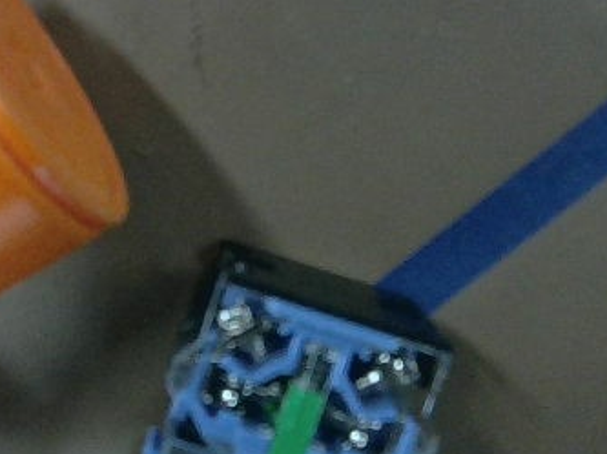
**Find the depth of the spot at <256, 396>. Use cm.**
Approximately 11.4 cm.

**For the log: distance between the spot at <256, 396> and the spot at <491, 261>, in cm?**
approx 4.9 cm

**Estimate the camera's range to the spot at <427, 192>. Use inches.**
I'd estimate 5.4 in.

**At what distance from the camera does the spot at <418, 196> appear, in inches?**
Somewhere near 5.4 in.

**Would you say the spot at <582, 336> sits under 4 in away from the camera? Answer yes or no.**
no

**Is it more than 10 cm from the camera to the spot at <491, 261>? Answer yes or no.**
yes

